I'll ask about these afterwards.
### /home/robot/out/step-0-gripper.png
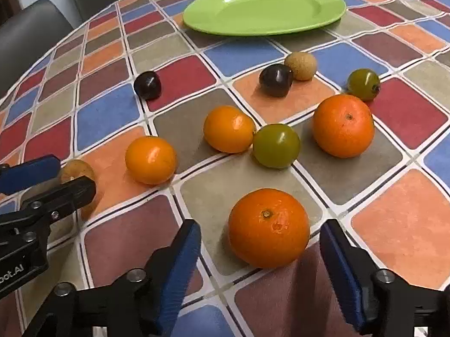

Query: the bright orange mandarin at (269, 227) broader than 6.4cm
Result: No
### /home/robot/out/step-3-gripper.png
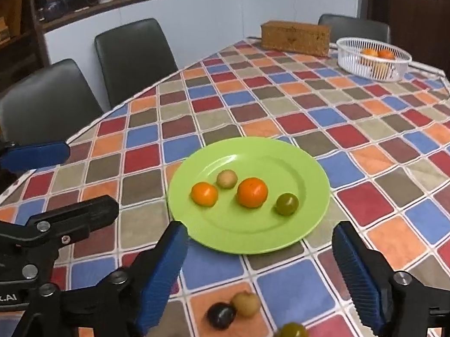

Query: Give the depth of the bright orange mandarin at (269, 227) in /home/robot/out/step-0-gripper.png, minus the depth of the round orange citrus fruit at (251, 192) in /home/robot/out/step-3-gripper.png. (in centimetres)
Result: -22cm
